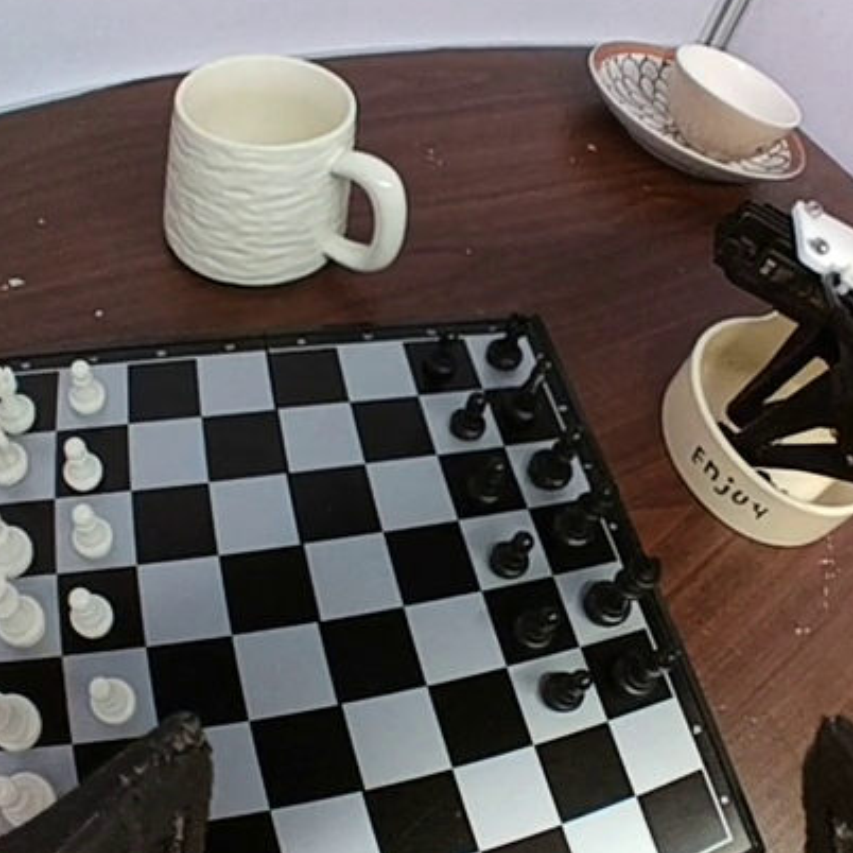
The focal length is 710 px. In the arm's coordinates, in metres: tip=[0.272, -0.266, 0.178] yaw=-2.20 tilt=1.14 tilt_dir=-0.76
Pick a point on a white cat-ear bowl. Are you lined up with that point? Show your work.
White cat-ear bowl: pixel (773, 508)
Where the gripper would land if lowered vertically: (381, 836)
Error right in the image: about 0.169 m
Error up in the image: about 0.149 m
Image right, in the arm's axes = (cos(yaw), sin(yaw)) = (cos(-2.20), sin(-2.20)) = (-0.589, -0.808)
Image up, in the arm's axes = (-sin(yaw), cos(yaw)) = (0.808, -0.589)
Move = error right * image right + error up * image up = 0.169 * (-0.589, -0.808) + 0.149 * (0.808, -0.589) = (0.021, -0.224) m
New position = tip + move = (0.272, -0.266) + (0.021, -0.224) = (0.293, -0.490) m
Length of the move = sqrt(0.021^2 + (-0.224)^2) = 0.225 m
Lined up (within 0.02 m)? 0.225 >= 0.02, so no
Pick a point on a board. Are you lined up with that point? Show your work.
Board: pixel (302, 588)
Where the gripper would land if lowered vertically: (381, 836)
Error right in the image: about -0.038 m
Error up in the image: about 0.086 m
Image right, in the arm's axes = (cos(yaw), sin(yaw)) = (cos(-2.20), sin(-2.20)) = (-0.589, -0.808)
Image up, in the arm's axes = (-sin(yaw), cos(yaw)) = (0.808, -0.589)
Move = error right * image right + error up * image up = -0.038 * (-0.589, -0.808) + 0.086 * (0.808, -0.589) = (0.092, -0.020) m
New position = tip + move = (0.272, -0.266) + (0.092, -0.020) = (0.364, -0.286) m
Length of the move = sqrt(0.092^2 + (-0.020)^2) = 0.094 m
Lined up (within 0.02 m)? 0.094 >= 0.02, so no
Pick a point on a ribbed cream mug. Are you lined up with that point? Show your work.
Ribbed cream mug: pixel (264, 162)
Where the gripper would land if lowered vertically: (381, 836)
Error right in the image: about -0.091 m
Error up in the image: about 0.246 m
Image right, in the arm's axes = (cos(yaw), sin(yaw)) = (cos(-2.20), sin(-2.20)) = (-0.589, -0.808)
Image up, in the arm's axes = (-sin(yaw), cos(yaw)) = (0.808, -0.589)
Move = error right * image right + error up * image up = -0.091 * (-0.589, -0.808) + 0.246 * (0.808, -0.589) = (0.252, -0.071) m
New position = tip + move = (0.272, -0.266) + (0.252, -0.071) = (0.524, -0.337) m
Length of the move = sqrt(0.252^2 + (-0.071)^2) = 0.262 m
Lined up (within 0.02 m)? 0.262 >= 0.02, so no
